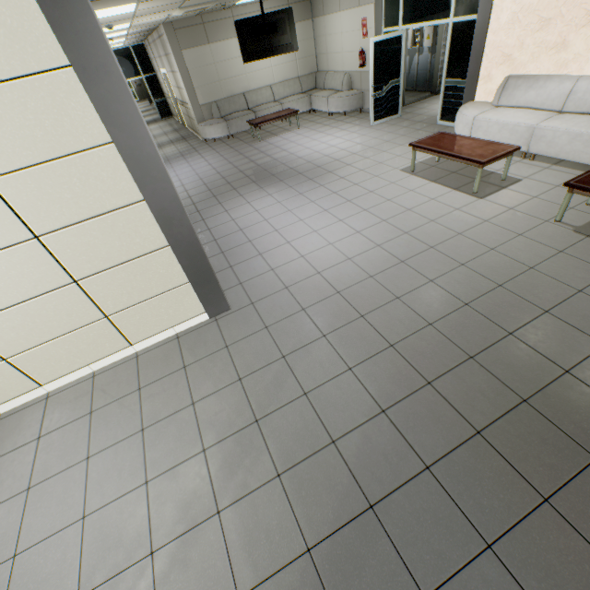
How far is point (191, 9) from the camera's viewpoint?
22.4 feet

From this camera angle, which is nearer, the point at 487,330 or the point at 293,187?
the point at 487,330

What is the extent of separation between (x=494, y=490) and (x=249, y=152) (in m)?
9.32

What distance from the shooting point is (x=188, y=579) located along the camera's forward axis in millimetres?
1949

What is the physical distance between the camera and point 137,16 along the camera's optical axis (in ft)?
20.8

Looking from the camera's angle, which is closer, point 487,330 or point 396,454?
point 396,454

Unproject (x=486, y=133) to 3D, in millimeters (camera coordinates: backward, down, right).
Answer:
(-5781, -3171, 3749)

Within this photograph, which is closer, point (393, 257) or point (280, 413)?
point (280, 413)

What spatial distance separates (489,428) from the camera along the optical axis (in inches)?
90.0

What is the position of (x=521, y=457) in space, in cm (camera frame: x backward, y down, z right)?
(-211, 116, 162)

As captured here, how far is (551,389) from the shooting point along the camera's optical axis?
2.41 m

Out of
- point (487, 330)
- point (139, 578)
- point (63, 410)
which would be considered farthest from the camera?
point (63, 410)

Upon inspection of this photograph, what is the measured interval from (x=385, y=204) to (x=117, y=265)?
420cm

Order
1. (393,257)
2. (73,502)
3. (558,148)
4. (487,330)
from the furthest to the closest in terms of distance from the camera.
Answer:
(558,148) > (393,257) > (487,330) > (73,502)

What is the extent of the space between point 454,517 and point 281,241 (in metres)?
3.92

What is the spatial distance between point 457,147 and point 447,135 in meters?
0.64

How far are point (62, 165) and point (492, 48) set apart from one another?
7823 millimetres

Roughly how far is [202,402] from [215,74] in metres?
11.3

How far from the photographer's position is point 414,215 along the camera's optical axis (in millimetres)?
4711

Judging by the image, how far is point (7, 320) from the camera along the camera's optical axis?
9.12 ft

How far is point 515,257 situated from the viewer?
3604 mm

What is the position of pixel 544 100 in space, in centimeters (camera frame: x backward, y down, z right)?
(-527, -346, 445)

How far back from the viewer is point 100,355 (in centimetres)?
341
